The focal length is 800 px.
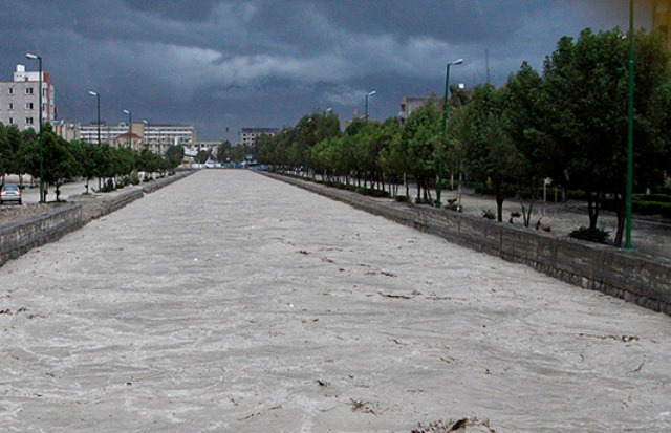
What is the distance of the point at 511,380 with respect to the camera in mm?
9523

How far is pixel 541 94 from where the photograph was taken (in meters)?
23.0

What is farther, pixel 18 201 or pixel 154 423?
pixel 18 201

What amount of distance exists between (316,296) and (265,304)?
1.37 m

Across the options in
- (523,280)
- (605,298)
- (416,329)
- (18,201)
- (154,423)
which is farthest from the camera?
(18,201)

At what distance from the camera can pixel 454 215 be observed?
27.5 metres

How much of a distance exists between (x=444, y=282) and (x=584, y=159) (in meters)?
6.55

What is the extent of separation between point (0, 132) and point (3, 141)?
2031 mm

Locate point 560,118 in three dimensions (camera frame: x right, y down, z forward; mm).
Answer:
(6231, -2702, 22078)

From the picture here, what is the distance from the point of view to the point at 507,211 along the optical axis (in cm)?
4581

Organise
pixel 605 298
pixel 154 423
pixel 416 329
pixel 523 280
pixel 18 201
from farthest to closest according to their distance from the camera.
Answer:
pixel 18 201 → pixel 523 280 → pixel 605 298 → pixel 416 329 → pixel 154 423

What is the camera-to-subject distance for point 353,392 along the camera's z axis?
8.85 m

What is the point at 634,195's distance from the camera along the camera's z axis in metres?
46.6

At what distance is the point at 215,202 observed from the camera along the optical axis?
53.2 m

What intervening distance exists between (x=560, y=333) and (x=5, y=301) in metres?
9.98

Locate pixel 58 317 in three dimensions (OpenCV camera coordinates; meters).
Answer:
(-4.67, 1.69, 13.41)

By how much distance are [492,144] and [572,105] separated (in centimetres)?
785

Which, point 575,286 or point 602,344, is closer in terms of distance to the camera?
point 602,344

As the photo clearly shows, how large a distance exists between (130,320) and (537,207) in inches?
1594

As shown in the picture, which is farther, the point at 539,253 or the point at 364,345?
the point at 539,253

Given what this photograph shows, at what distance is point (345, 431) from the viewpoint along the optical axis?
299 inches

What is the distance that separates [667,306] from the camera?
531 inches

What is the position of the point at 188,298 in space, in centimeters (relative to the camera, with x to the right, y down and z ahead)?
(-282, 157, 1527)
